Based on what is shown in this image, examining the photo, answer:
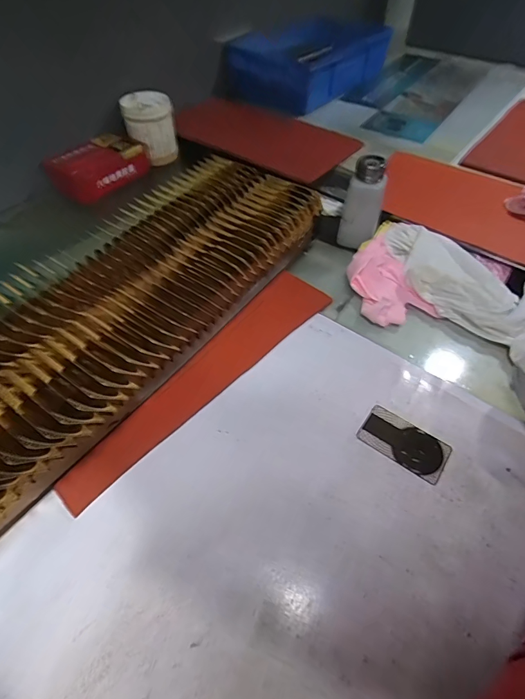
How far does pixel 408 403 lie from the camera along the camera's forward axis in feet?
1.382

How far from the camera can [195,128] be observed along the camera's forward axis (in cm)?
83.5

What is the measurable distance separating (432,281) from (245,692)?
47.8 centimetres

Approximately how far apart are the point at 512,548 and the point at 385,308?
285 mm

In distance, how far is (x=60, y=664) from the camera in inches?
11.12

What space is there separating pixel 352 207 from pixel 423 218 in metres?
0.233

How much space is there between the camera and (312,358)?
463mm

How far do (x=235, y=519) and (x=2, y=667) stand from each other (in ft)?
0.650

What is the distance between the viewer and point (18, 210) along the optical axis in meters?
0.671

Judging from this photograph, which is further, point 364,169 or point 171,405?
point 364,169

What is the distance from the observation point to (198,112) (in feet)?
2.653

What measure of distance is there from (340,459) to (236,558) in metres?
0.136

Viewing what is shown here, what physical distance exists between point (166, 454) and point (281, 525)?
13.2 centimetres

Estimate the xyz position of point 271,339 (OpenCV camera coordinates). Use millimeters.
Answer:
(12, -13, 496)

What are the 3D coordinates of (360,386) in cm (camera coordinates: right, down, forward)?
(11.3, 4.3, 43.5)

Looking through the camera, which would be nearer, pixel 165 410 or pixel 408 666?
pixel 408 666

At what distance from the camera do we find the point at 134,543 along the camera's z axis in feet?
1.087

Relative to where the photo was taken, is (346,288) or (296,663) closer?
(296,663)

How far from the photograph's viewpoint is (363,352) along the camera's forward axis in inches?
18.32

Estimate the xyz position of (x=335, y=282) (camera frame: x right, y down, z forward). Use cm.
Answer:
(11.0, -10.2, 57.1)

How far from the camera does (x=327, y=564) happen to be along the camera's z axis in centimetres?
32.3

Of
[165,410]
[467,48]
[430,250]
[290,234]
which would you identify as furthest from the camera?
[467,48]

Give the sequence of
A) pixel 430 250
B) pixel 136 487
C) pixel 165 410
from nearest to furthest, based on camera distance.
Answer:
pixel 136 487 → pixel 165 410 → pixel 430 250
